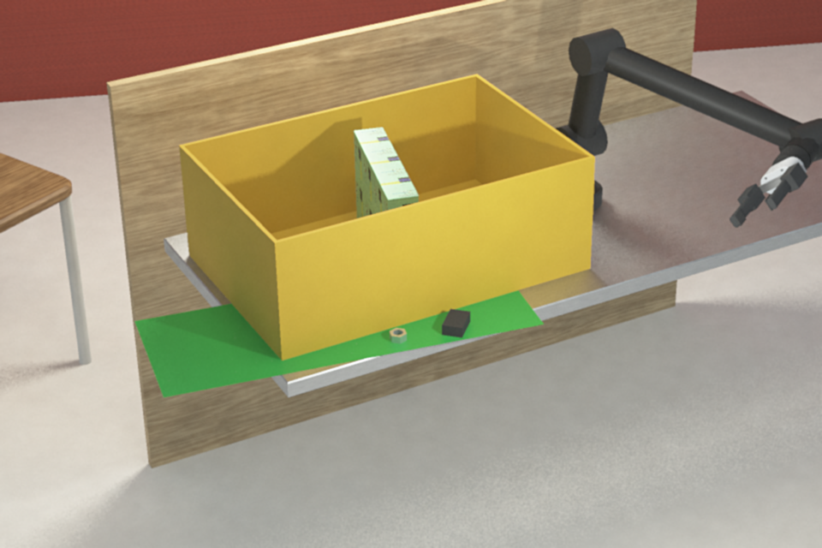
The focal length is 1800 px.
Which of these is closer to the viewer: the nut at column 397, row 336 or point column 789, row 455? the nut at column 397, row 336
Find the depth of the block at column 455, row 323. 2.99 m
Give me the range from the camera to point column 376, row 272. 2.95 m
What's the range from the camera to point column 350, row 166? 3.32 m
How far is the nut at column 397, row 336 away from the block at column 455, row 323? 0.10 m
